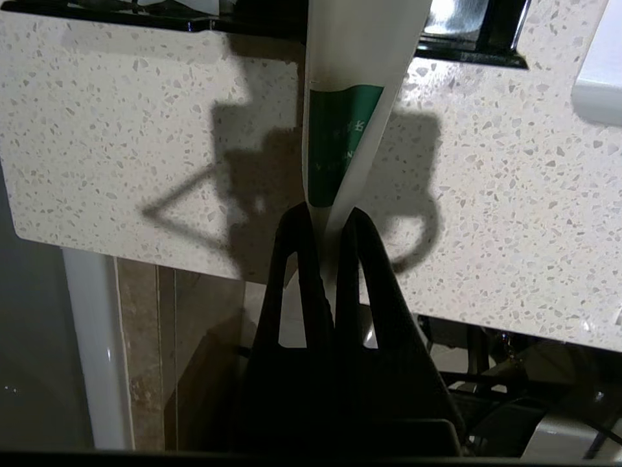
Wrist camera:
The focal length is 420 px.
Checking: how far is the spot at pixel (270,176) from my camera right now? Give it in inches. 9.5 inches
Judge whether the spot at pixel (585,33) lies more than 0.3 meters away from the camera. no
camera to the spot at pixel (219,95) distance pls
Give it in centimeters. 22.5 centimeters
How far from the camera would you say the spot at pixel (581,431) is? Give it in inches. 14.9 inches
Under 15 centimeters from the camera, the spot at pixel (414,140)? no
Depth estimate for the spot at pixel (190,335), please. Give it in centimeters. 82.3 centimeters
